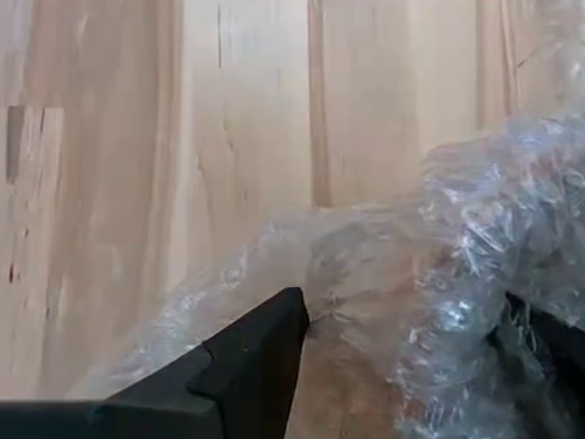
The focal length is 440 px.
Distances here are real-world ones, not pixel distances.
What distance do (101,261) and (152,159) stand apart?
0.119 feet

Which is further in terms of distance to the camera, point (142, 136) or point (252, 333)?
point (142, 136)

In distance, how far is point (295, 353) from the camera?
9.5 centimetres

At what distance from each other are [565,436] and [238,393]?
0.168 feet

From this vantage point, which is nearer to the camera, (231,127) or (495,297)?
(495,297)

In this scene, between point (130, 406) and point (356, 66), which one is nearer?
point (130, 406)

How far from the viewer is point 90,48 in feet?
0.524

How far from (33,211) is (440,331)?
128 mm

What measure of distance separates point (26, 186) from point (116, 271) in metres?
0.039

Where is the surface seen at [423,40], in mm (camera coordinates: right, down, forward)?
(50, -68, 164)

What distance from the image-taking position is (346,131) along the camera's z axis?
0.157 meters

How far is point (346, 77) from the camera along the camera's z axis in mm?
161

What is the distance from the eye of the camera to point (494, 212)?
0.099 meters

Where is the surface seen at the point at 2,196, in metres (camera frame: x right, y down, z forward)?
(-0.089, -0.007, 0.149)

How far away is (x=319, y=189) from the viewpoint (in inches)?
5.99

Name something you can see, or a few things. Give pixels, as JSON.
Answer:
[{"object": "clear crinkled bubble wrap sheet", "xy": [567, 255]}]

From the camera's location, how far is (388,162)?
15.3 centimetres

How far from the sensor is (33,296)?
5.67 inches
